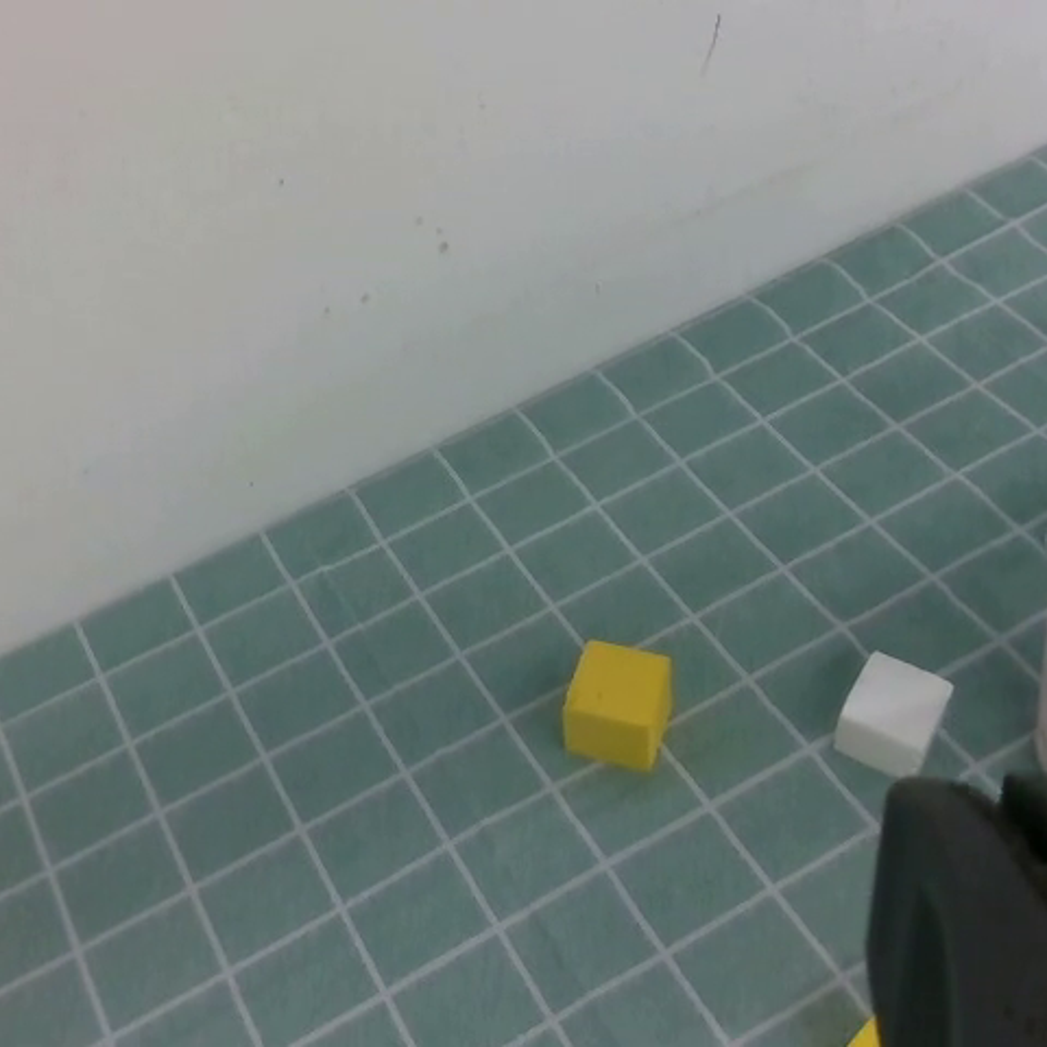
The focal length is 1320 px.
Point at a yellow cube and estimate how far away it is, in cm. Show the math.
Pixel: (618, 692)
Opposite edges: (604, 759), (632, 649)
Size in the image = √((632 - 604)² + (759 - 649)²) = 114 px
Real size ≈ 4.7 cm
Distance from the camera = focal length · real size / size in the image = 1320 · 4.7 / 114 = 54.4 cm
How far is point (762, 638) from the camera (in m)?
0.58
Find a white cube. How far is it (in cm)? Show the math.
Pixel: (895, 703)
Opposite edges: (870, 766), (911, 665)
Size in the image = √((911 - 870)² + (766 - 665)²) = 109 px
Real size ≈ 4.3 cm
Distance from the camera = focal length · real size / size in the image = 1320 · 4.3 / 109 = 52.1 cm
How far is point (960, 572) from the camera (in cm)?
58.6
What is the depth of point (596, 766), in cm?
54.6
